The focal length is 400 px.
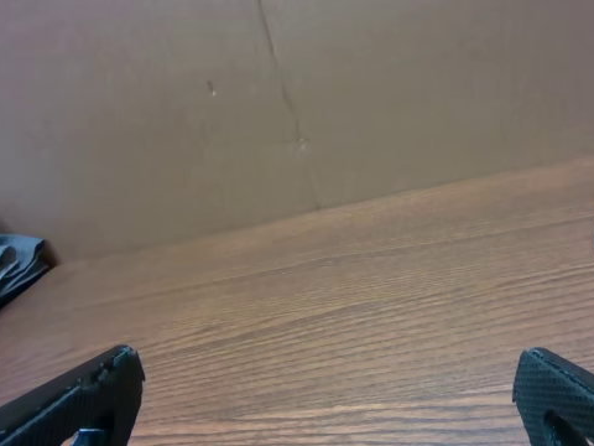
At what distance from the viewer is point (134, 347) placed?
460 millimetres

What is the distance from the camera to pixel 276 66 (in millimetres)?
551

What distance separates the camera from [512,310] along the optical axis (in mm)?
333

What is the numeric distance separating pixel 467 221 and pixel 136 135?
49.4 centimetres

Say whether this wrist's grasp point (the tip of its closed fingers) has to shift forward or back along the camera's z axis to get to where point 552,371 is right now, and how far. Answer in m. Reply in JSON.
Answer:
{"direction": "back", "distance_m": 0.018}

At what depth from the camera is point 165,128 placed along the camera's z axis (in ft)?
2.02

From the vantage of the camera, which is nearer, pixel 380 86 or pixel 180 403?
pixel 180 403

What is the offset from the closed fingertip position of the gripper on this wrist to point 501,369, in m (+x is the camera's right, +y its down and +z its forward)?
(0.145, 0.075, 0.191)

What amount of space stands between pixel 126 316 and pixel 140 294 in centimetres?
5.1

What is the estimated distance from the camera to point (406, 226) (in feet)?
1.70

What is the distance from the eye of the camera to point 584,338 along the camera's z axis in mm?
285

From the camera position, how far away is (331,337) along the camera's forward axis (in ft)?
1.24

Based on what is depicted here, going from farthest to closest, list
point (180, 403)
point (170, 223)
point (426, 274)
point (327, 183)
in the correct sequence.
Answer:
point (170, 223) > point (327, 183) > point (426, 274) > point (180, 403)

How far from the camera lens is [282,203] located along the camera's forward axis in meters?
0.65

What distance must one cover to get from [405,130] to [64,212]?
22.92 inches

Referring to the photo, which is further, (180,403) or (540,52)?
(540,52)

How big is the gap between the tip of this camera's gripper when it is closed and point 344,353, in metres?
0.27

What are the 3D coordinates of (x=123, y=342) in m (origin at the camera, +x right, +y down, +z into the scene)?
(-0.199, 0.138, 0.478)

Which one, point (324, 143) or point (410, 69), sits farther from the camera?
point (324, 143)

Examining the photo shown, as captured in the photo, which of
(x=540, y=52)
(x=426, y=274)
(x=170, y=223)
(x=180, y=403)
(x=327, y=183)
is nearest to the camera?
(x=180, y=403)

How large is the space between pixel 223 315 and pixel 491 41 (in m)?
0.47

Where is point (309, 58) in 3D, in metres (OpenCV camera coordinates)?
(0.019, -0.222, 0.540)

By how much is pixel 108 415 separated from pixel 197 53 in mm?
555

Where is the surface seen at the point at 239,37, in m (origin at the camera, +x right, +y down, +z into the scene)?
(-0.076, -0.248, 0.542)

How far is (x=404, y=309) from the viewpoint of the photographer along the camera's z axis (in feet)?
1.24

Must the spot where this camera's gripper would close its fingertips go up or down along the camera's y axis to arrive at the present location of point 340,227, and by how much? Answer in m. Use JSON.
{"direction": "up", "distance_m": 0.028}

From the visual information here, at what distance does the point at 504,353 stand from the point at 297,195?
1.310ft
